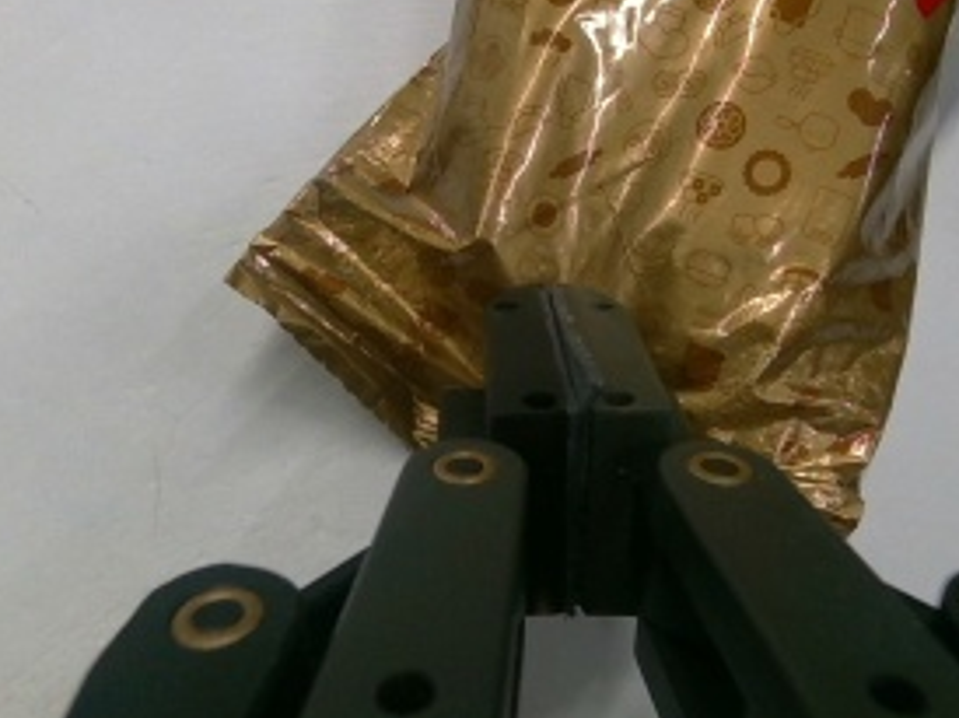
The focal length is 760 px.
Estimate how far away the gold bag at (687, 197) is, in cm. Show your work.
Physical span ≈ 7.7 cm
Opposite edges: (359, 130), (915, 244)
Span in pixels = √((915 - 359)² + (244 - 130)²) = 568 px
Depth = focal length · physical span / span in pixels = 760 · 7.7 / 568 = 10.3 cm
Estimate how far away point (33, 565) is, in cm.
10.0
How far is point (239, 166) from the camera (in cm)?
13.2
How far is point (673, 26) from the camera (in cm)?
9.8
